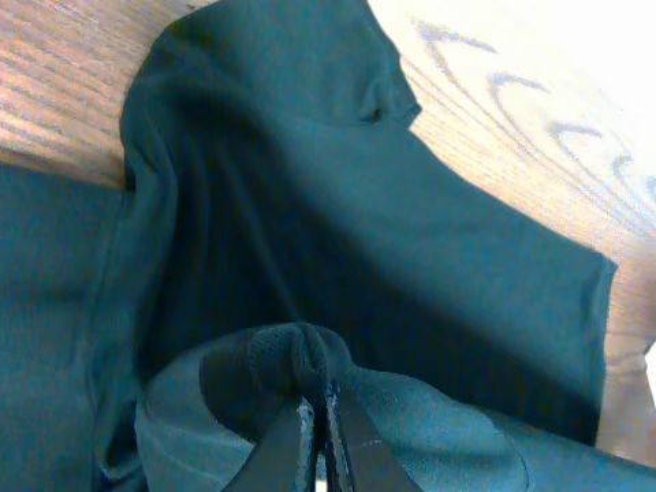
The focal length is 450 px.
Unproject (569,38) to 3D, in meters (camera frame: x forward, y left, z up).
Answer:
(0.533, -0.288, 0.248)

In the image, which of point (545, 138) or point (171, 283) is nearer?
point (171, 283)

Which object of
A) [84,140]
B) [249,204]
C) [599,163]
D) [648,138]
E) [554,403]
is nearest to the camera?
[84,140]

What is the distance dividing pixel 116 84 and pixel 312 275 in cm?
18.0

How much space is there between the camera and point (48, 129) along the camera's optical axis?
9.66 inches

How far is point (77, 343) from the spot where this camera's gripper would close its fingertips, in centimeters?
19.5

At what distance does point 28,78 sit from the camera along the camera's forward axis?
0.790ft

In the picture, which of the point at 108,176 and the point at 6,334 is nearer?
the point at 6,334

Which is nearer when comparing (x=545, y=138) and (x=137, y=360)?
(x=137, y=360)

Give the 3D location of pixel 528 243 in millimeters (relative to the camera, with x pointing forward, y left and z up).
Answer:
(465, -208, 2)

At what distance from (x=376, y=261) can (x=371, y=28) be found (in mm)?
191

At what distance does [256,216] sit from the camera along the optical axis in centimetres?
30.9

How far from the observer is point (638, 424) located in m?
0.574

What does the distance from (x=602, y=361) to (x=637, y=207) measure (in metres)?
0.224

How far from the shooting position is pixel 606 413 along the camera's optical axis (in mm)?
535

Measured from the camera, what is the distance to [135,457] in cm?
25.1

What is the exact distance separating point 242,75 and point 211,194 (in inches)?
3.39

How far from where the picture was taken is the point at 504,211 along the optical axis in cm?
45.1

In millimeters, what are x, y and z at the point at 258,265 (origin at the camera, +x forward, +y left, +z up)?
(307, 48, -14)

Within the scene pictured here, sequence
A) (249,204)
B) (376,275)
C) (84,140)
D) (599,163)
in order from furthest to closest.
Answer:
1. (599,163)
2. (376,275)
3. (249,204)
4. (84,140)

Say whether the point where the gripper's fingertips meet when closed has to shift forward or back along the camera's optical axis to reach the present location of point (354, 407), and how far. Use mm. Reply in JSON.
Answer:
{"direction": "back", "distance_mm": 18}

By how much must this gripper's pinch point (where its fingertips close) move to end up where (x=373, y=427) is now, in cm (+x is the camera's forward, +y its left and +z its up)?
(-2.4, -1.0, 0.5)

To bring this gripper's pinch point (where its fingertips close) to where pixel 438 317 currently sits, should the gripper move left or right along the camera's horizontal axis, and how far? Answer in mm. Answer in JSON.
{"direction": "right", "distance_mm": 100}

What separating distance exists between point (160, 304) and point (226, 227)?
0.065 m

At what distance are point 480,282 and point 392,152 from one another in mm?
151

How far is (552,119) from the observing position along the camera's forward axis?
19.96 inches

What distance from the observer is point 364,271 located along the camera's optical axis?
35.6 cm
